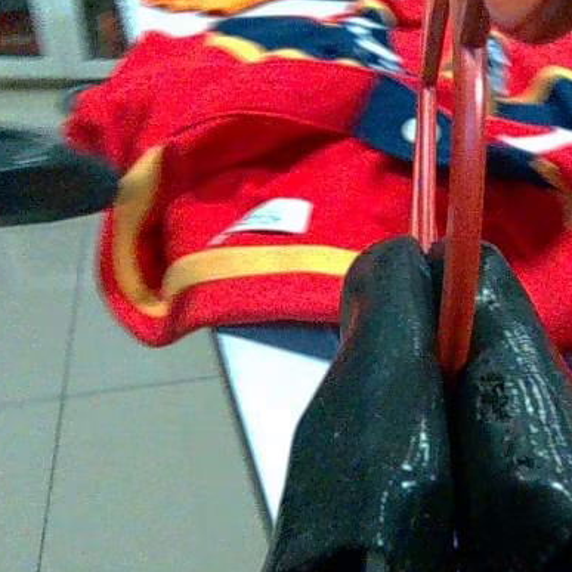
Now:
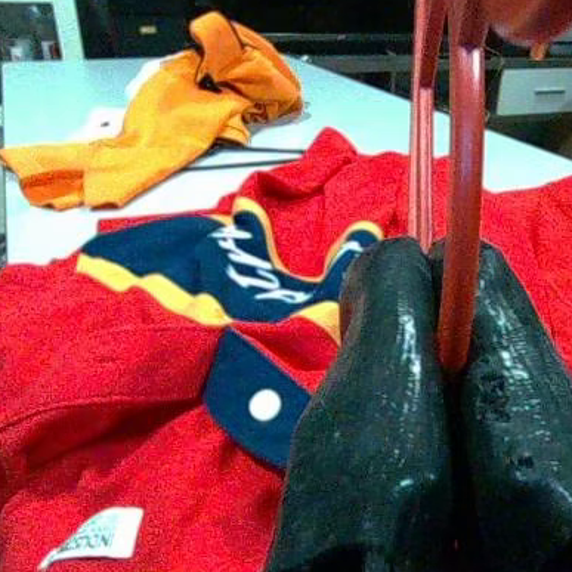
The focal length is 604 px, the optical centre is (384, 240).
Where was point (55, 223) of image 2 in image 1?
[170, 22]
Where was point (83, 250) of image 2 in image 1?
[214, 30]
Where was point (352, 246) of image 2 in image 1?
hidden
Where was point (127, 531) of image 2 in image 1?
[297, 215]
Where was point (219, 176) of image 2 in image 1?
[319, 5]
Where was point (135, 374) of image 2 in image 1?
[296, 98]
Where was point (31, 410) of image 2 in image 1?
[199, 119]
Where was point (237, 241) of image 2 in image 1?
[364, 29]
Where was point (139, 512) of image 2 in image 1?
[306, 204]
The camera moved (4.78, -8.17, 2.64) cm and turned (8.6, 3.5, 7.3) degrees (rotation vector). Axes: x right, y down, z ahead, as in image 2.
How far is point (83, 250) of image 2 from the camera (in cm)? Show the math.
Same point in image 1: (214, 30)
Lens distortion: small
With the camera's turn undone = (214, 30) rotated by (-8.6, -3.5, -7.3) degrees = (161, 149)
Parallax in y = 149 − 250 = -101 px
Pixels from centre = 149 − 240 = -91 px
Depth = (focal length × move down − pixels from centre × move ahead) / parallax = (604 × (-8.17) − (-91) × 2.64) / (-101) = (-4934.68 − (-240.24)) / (-101) = -4694.44 / (-101) = 46.5 cm
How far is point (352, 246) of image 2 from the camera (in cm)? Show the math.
Same point in image 1: hidden, so can't triangulate
Depth by eye ≈ 39.7 cm
